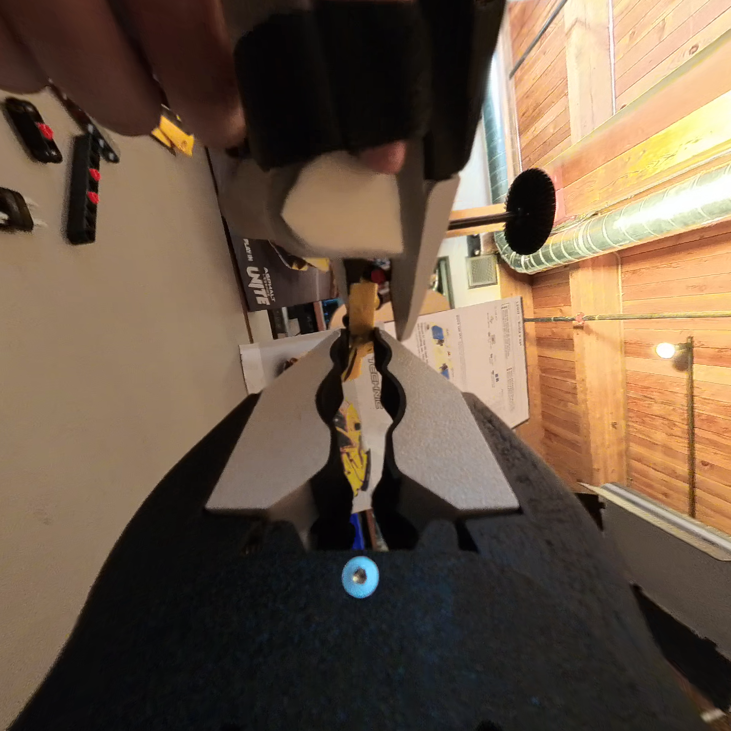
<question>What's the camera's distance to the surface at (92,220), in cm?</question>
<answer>16.0 cm.</answer>
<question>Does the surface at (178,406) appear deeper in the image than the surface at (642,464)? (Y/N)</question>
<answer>N.</answer>
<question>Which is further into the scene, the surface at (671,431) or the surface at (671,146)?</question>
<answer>The surface at (671,431).</answer>
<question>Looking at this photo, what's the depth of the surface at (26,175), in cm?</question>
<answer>13.5 cm.</answer>
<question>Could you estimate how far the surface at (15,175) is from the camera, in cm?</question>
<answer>13.0 cm.</answer>
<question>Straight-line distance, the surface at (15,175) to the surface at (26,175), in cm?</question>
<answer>0.6 cm.</answer>
